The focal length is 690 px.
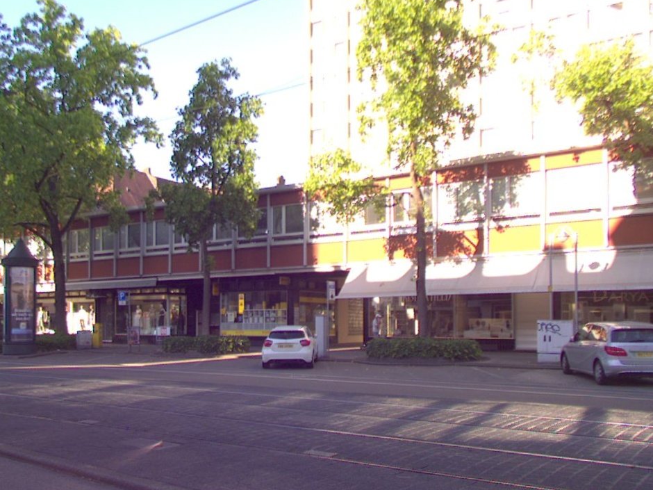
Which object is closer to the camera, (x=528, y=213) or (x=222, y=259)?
(x=528, y=213)

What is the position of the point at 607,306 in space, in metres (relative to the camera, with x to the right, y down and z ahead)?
(11.40, 2.53, 29.50)

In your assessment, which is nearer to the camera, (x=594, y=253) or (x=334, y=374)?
(x=334, y=374)

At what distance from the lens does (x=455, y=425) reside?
9070mm

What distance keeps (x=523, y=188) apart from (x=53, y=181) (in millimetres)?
22296

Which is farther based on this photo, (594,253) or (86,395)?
(594,253)

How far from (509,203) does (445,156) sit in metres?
4.09

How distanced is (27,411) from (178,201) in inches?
800

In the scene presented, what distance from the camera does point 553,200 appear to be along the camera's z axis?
28.4 m

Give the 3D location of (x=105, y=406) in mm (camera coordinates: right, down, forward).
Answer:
(-3641, 2564, 10947)

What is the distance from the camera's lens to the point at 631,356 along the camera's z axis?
1760cm

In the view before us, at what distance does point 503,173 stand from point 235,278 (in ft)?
47.6

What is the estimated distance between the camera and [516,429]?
894cm

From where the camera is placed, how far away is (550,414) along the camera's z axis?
10.4 m

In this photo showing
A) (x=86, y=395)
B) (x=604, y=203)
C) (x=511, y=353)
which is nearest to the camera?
(x=86, y=395)

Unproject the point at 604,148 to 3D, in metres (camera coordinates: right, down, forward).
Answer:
(10.21, -3.40, 27.30)

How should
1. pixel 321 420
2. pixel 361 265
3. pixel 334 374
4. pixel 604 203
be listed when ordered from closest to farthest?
pixel 321 420, pixel 334 374, pixel 604 203, pixel 361 265

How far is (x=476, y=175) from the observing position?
1180 inches

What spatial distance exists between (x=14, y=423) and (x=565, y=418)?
7.75 metres

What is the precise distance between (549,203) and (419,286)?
6309 millimetres

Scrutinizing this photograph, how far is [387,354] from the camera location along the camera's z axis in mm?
25016

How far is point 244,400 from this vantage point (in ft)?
39.0

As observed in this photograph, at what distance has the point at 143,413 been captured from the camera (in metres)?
10.0
